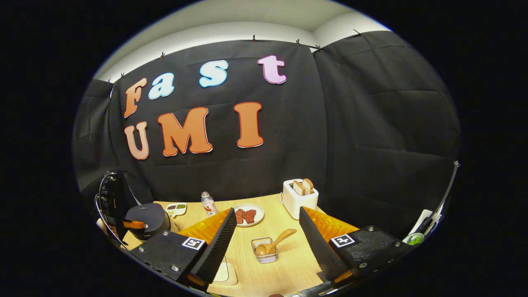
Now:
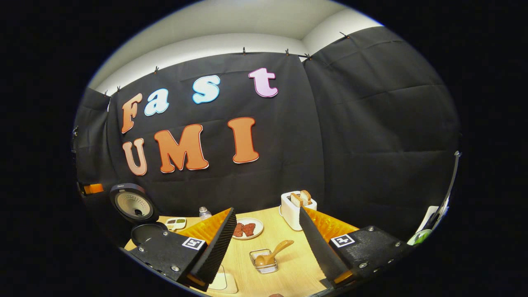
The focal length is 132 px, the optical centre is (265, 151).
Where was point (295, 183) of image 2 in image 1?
[298, 170]
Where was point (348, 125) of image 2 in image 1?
[354, 118]
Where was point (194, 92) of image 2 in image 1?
[201, 76]
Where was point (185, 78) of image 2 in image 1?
[192, 63]
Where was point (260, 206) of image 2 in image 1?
[261, 192]
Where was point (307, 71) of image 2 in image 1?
[316, 61]
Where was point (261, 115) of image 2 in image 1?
[268, 101]
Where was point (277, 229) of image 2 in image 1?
[278, 216]
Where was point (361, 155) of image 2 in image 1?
[365, 149]
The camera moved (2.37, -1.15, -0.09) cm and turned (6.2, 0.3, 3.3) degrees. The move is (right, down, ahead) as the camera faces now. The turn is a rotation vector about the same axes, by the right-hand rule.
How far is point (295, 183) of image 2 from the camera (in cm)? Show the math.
Match in image 1: (298, 170)
Lens distortion: too large to triangulate
Depth ~ 90.4 cm
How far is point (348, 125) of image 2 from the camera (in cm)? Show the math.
Match in image 1: (354, 118)
Lens distortion: too large to triangulate
Depth ~ 69.4 cm
